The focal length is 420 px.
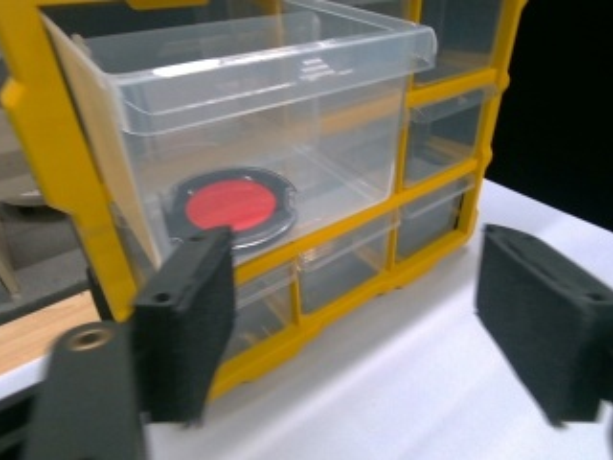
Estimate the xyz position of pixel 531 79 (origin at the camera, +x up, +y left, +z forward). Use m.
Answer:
(0.363, -0.544, 0.986)

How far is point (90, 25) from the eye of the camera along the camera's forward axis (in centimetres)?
18.3

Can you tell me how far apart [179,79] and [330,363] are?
318 mm

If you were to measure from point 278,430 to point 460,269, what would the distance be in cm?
27.6

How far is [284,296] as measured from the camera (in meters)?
0.358

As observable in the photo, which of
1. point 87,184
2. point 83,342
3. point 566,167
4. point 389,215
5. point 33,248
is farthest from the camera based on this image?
point 33,248

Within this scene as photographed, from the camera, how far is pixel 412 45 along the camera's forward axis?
15.2 cm

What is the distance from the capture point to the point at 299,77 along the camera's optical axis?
0.425 feet

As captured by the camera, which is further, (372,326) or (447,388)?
(372,326)

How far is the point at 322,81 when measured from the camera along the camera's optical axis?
0.442 feet

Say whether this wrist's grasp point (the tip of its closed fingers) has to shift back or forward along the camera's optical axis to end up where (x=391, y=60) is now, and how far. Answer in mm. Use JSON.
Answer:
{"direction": "forward", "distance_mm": 36}

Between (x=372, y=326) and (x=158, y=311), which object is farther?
(x=372, y=326)

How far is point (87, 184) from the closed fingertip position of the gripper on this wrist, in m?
0.155

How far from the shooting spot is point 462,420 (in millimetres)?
330

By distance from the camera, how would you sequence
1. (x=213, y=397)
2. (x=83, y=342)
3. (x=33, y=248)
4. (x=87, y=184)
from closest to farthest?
(x=83, y=342) < (x=87, y=184) < (x=213, y=397) < (x=33, y=248)

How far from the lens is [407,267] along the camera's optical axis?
449 mm

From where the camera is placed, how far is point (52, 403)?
0.055 meters

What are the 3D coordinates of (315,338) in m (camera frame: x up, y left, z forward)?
(-0.105, -0.008, 0.401)

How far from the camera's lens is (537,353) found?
79 mm

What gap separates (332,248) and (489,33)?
0.246 metres

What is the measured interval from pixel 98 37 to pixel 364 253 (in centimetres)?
29.3

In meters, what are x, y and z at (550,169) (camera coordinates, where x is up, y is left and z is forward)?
(0.151, -0.611, 1.022)

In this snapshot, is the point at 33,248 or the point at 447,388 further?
the point at 33,248

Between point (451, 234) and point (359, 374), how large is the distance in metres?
0.219

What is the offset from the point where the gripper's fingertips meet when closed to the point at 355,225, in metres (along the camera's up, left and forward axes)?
(0.011, -0.030, 0.253)

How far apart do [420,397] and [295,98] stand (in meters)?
0.301

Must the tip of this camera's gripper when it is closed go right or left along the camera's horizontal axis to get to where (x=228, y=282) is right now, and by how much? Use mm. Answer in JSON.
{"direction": "left", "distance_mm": 30}
